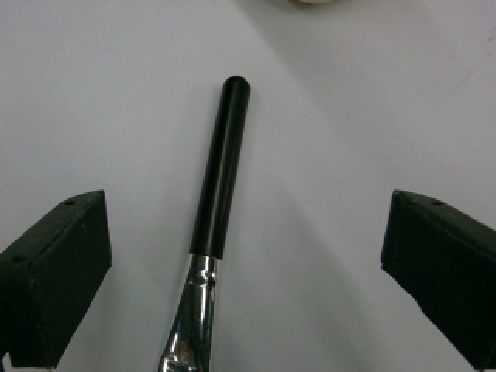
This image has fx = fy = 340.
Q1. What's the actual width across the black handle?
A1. Roughly 0.4 in

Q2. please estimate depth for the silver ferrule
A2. Roughly 4.2 in

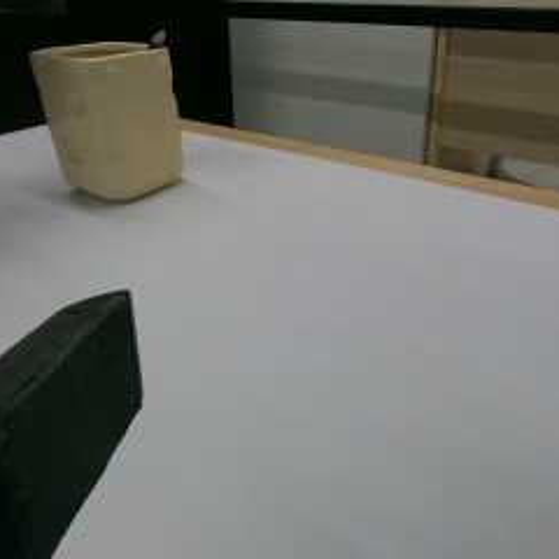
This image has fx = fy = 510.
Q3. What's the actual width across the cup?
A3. Roughly 3.8 in

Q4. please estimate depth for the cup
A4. Roughly 14.0 in

